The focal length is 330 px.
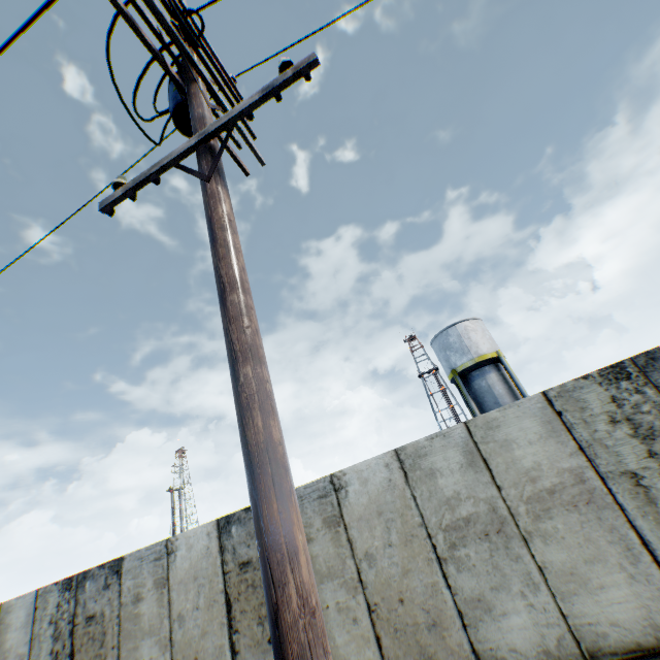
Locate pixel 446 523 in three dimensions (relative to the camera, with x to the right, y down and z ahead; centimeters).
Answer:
(170, 283, 484)

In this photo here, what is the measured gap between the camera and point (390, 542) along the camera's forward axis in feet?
16.5

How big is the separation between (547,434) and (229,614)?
19.2 ft

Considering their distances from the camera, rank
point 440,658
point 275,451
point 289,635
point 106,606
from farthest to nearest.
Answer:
point 106,606, point 440,658, point 275,451, point 289,635

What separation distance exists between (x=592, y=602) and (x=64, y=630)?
9320 mm

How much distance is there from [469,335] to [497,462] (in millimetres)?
19542

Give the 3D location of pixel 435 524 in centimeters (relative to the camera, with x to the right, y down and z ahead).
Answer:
(156, 287, 488)

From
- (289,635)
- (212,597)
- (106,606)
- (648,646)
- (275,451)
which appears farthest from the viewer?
(106,606)

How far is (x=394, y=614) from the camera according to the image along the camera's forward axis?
4664 millimetres

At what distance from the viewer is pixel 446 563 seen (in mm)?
4656

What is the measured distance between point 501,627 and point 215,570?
460 cm

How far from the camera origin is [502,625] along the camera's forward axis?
4191mm

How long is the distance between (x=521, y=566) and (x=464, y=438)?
5.52ft

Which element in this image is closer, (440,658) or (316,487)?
(440,658)

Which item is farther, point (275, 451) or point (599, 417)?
point (599, 417)

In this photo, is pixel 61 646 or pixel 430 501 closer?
pixel 430 501

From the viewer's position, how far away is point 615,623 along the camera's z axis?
383 cm

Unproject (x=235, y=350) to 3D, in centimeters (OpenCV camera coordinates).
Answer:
(-53, 11, 185)

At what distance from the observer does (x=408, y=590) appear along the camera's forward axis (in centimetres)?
470

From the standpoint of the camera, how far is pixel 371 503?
5320 mm

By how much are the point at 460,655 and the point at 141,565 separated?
5.87m

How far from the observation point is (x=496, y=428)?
16.5 ft

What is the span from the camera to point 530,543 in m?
4.39
